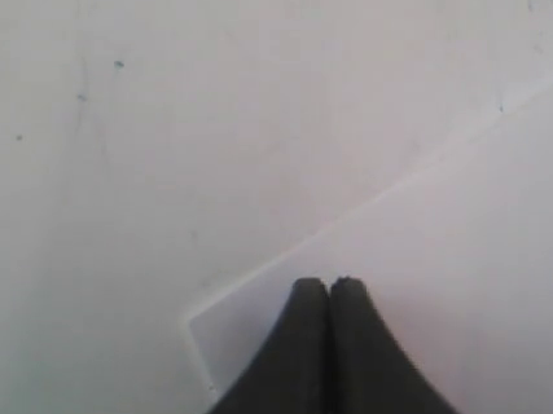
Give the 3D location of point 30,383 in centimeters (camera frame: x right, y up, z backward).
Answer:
(-3.4, -2.4, -9.2)

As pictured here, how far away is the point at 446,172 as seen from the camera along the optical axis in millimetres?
135

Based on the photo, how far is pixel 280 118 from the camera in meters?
0.112

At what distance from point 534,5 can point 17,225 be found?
13.0 centimetres

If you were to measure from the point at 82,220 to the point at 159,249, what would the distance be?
0.041 ft

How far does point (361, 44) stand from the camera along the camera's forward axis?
123 millimetres

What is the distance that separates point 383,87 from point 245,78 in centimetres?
3.3

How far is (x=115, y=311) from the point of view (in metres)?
0.097

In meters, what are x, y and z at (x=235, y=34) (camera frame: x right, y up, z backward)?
(-0.007, 0.030, -0.107)

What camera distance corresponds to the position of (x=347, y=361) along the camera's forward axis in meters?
0.089

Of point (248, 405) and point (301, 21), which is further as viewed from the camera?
point (301, 21)

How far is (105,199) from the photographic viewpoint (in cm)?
9.6

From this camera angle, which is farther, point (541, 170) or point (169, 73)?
point (541, 170)

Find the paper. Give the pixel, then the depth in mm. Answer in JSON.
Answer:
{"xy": [529, 264], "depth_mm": 152}

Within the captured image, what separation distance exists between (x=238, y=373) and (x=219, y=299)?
0.045ft

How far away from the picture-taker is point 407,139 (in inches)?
5.08

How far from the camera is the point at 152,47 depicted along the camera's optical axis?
0.326 ft

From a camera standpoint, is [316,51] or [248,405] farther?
[316,51]
